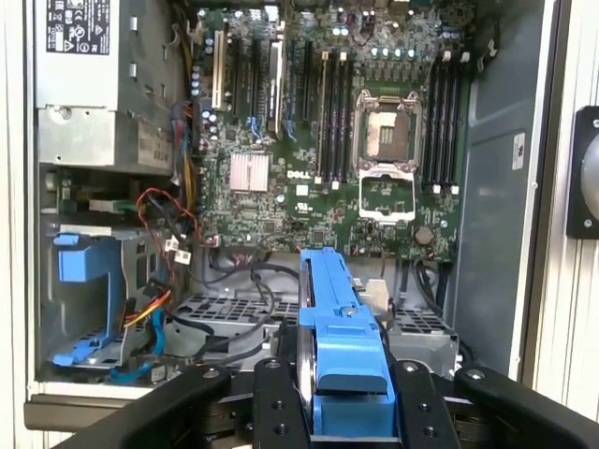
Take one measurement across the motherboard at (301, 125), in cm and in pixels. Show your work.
True size ≈ 31.7 cm
Edge pixels: (195, 122), (464, 131)
Size in the image = √((464 − 195)² + (131 − 122)²) = 269 px
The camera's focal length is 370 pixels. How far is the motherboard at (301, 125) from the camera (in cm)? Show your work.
Distance from the camera = focal length × true size / size in the image = 370 × 31.7 / 269 = 43.6 cm
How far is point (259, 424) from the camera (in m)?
0.09
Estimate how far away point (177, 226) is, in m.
0.40
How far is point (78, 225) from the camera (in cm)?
31.1
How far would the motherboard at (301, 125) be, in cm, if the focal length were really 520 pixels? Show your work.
Distance from the camera = focal length × true size / size in the image = 520 × 31.7 / 269 = 61.3 cm
